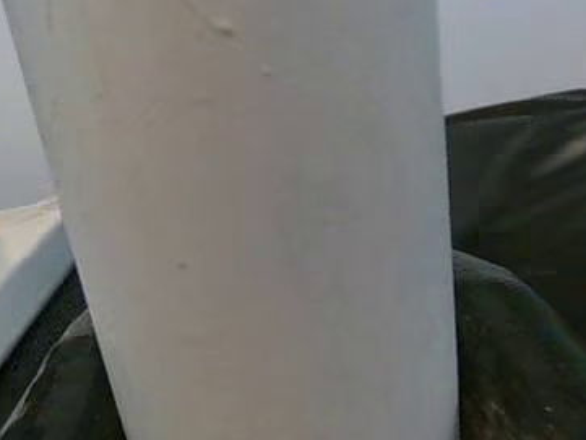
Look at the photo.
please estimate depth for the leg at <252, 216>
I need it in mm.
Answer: 54 millimeters
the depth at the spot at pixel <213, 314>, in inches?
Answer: 2.2 inches
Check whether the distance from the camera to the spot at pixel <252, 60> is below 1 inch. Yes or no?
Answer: No
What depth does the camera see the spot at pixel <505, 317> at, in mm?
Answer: 68 millimeters
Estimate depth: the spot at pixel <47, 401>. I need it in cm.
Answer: 6.2 centimeters
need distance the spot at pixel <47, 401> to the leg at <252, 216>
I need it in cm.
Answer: 2.8 centimeters
